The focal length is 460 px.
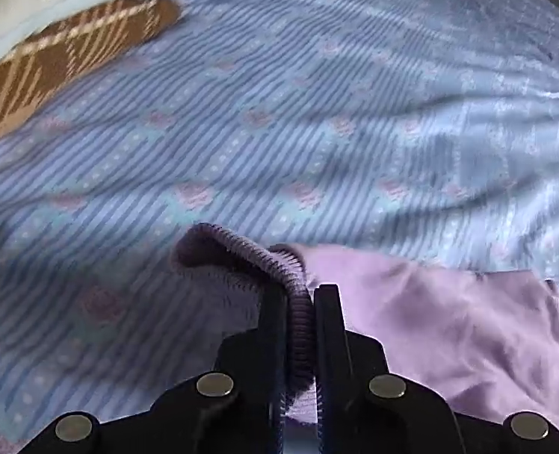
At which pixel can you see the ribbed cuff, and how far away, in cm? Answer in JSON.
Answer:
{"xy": [237, 257], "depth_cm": 13.3}

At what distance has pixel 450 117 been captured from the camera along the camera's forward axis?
16.25 inches

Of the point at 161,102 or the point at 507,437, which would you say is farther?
the point at 161,102

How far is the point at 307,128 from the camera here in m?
0.320

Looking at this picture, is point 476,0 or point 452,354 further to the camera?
point 476,0

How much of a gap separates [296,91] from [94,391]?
268 mm

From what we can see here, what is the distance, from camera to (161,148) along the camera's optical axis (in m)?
0.266

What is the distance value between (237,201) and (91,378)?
126 mm

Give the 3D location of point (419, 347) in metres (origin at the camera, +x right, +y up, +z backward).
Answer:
(0.071, -0.063, -0.224)

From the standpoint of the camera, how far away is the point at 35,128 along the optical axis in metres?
0.247

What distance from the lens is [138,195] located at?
0.236 m

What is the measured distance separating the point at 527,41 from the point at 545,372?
95.4 centimetres

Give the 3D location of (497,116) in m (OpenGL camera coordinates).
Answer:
(0.246, 0.122, -0.466)

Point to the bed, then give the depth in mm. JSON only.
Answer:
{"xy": [381, 93], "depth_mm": 393}

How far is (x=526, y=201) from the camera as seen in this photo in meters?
0.350

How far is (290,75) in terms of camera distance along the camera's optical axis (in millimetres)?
366

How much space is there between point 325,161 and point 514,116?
0.322 m

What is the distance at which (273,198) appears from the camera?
26.4 cm
